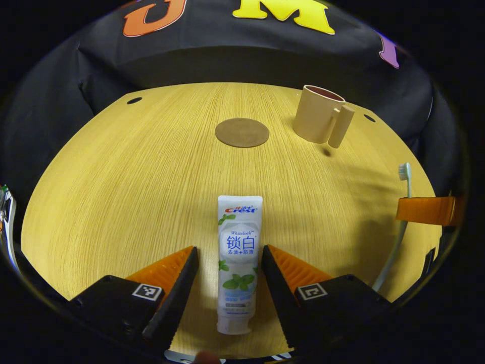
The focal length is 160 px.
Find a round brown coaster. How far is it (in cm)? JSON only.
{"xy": [242, 132], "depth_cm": 24.5}
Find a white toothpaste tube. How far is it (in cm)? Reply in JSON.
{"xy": [236, 258], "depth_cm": 11.3}
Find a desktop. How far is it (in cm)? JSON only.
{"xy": [137, 176], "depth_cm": 18.3}
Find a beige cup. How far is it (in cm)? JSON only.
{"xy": [321, 120], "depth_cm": 20.4}
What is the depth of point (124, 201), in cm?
15.9
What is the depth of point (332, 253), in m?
0.131
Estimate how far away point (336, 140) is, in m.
0.192
